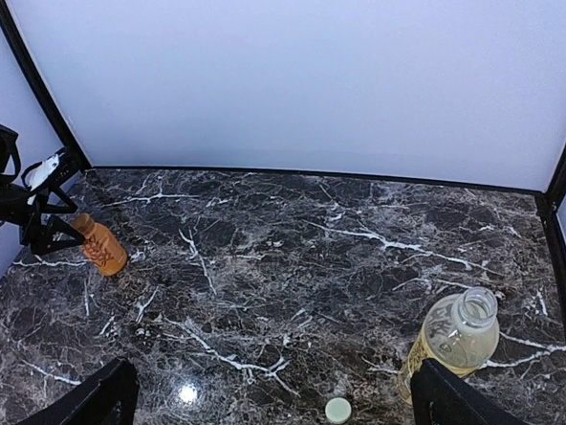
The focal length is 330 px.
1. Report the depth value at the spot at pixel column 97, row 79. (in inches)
The spot at pixel column 97, row 79 sits about 24.7 in away.
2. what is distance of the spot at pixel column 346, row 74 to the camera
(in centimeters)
Maybe 49.1 cm.
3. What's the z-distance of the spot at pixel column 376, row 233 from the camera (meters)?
The camera is 0.500 m from the spot at pixel column 376, row 233.
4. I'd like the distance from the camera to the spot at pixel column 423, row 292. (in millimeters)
Approximately 413 mm.
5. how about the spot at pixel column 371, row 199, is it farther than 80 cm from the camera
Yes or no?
No.
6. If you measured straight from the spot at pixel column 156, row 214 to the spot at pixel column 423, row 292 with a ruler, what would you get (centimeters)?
Just about 50.6 cm.
